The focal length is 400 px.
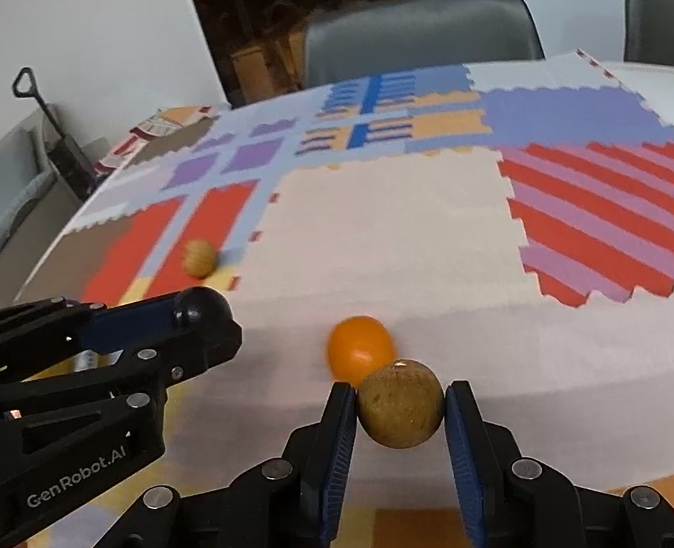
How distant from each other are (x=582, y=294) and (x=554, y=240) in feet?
0.149

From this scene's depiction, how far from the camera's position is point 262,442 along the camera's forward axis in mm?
178

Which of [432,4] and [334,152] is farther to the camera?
[432,4]

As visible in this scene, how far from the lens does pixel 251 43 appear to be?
115.7 cm

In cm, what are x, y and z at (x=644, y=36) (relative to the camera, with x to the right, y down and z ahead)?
(54.3, -45.8, 48.5)

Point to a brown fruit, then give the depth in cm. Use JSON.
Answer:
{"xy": [402, 405], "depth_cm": 10.8}

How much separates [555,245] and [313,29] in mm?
531

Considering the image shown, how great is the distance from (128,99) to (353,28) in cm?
146.4

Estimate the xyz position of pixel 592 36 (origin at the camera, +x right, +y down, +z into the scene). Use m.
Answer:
(0.639, -0.643, 0.764)

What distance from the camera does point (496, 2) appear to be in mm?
479

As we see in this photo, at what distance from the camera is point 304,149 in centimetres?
39.5

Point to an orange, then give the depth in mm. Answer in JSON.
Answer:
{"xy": [360, 345], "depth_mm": 169}

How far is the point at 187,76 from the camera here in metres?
1.456

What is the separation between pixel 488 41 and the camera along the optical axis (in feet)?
1.644

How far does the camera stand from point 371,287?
231mm

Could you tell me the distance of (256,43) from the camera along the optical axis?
115.3 centimetres

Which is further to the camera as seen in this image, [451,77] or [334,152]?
[451,77]

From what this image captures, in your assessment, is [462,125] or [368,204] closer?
[368,204]

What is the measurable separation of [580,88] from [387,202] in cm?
30.4
